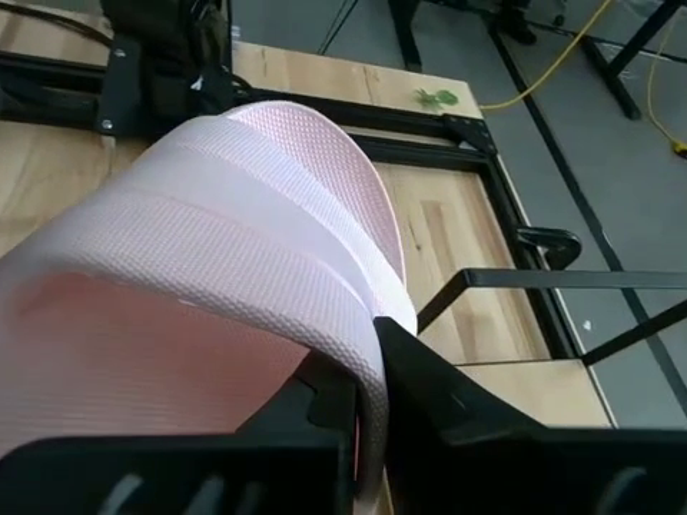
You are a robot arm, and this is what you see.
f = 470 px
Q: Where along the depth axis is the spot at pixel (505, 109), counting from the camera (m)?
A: I'd say 2.34 m.
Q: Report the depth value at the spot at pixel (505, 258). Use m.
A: The camera is 0.51 m from the spot at pixel (505, 258).
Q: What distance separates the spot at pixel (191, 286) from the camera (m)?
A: I'd say 0.08 m.
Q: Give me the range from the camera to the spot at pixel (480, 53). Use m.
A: Estimated at 2.62 m.
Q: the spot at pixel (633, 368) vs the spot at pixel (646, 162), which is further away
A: Looks like the spot at pixel (646, 162).
